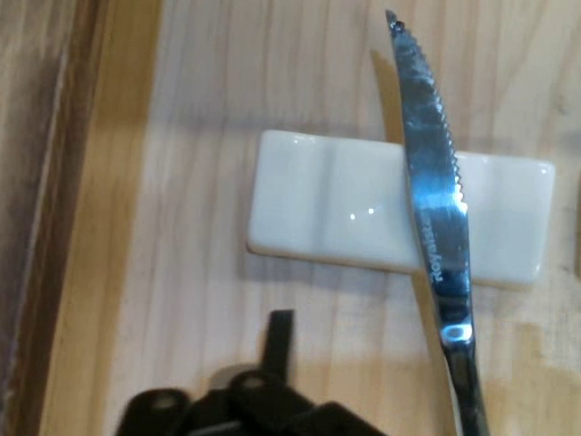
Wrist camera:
What's the depth to the knife at pixel 433,188? Answer: 23.7 cm
I want to know how far the knife at pixel 433,188 is from pixel 292,285. Answer: 6.5 cm
Distance of pixel 109,431 from the lens? Answer: 26.4 cm
